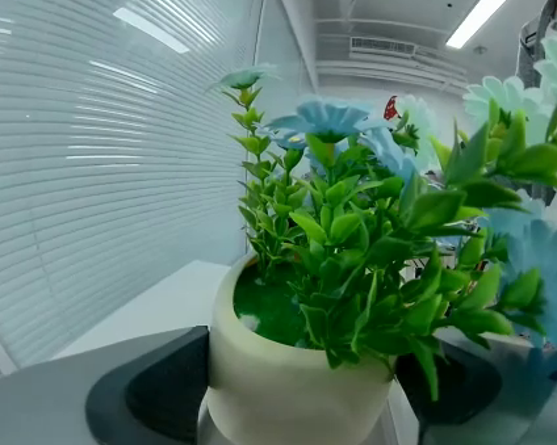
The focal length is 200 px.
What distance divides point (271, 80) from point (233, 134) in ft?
1.950

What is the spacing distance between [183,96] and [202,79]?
0.131m

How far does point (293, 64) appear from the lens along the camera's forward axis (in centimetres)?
157.2

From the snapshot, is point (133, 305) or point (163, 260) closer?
point (133, 305)

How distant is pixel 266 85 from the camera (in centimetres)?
109.3

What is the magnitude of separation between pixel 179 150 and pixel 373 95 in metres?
3.300

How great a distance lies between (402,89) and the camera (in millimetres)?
2532

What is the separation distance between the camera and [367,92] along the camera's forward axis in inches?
106.07

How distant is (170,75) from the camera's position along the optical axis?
1.655 feet

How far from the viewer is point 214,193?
0.845m

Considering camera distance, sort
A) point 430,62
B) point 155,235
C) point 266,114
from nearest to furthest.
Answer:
point 155,235 < point 266,114 < point 430,62

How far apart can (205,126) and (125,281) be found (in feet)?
1.953

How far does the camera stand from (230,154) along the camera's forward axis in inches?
36.03

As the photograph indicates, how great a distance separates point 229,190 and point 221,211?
0.377 ft

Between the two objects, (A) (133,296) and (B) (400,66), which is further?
(B) (400,66)

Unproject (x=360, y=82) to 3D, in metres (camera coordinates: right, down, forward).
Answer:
(1.287, -2.349, 2.709)

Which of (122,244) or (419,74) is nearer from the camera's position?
(122,244)

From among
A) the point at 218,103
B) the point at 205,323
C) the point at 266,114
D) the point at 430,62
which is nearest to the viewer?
the point at 205,323

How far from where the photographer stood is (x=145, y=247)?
1.776 feet

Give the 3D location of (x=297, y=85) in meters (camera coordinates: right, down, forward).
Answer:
(0.162, -1.396, 1.795)

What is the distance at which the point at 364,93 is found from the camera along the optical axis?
8.873 ft

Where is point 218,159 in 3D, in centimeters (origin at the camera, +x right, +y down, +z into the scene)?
(-26.1, -27.2, 83.5)

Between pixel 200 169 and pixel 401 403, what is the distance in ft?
2.823
